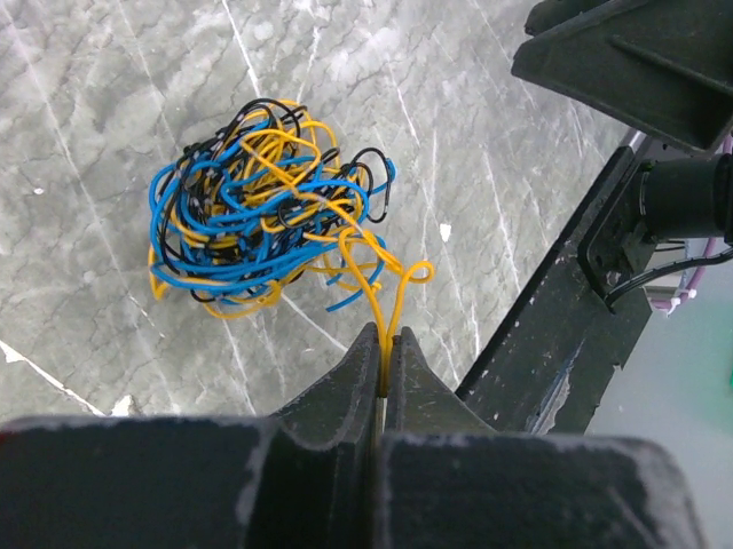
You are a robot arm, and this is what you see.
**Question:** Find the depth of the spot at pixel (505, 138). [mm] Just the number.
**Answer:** 303

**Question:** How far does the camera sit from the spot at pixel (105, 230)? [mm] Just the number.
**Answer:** 187

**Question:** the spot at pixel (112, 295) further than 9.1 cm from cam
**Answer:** yes

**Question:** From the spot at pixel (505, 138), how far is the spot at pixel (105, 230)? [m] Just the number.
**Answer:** 0.226

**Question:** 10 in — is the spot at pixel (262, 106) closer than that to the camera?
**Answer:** yes

